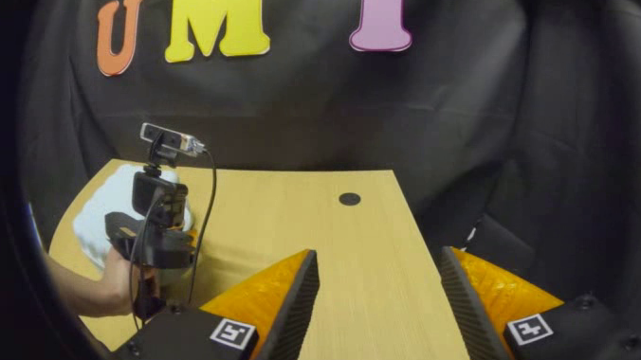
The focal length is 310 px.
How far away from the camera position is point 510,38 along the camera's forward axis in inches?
23.56

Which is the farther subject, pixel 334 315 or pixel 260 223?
pixel 260 223

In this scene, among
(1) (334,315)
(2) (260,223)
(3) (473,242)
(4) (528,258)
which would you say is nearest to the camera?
(1) (334,315)

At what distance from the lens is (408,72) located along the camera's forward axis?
0.667 meters

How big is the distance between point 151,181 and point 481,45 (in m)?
0.796

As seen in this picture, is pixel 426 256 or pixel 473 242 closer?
pixel 426 256

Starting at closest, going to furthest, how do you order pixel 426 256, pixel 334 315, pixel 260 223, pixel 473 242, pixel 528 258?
1. pixel 334 315
2. pixel 426 256
3. pixel 260 223
4. pixel 528 258
5. pixel 473 242

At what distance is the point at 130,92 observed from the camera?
0.721 meters

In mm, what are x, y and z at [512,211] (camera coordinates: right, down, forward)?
(599, 141, 815)

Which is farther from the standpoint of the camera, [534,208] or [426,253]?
[534,208]

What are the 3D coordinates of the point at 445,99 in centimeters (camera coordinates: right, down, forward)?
(32.2, -23.5, 70.4)

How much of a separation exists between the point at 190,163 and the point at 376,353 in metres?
0.772

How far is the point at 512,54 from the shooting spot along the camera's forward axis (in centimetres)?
62.3

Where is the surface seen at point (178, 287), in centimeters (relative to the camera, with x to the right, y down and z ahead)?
(-25.1, 21.7, 44.5)

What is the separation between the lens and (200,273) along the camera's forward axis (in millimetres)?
502

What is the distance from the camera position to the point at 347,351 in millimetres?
361

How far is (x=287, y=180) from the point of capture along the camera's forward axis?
0.787 m

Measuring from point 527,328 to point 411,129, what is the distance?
0.742 metres

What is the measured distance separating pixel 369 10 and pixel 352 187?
0.489 m

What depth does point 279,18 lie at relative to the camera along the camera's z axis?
60.5 cm

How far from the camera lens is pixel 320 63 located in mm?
661

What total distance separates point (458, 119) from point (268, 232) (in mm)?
583

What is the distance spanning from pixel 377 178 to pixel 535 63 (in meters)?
0.586
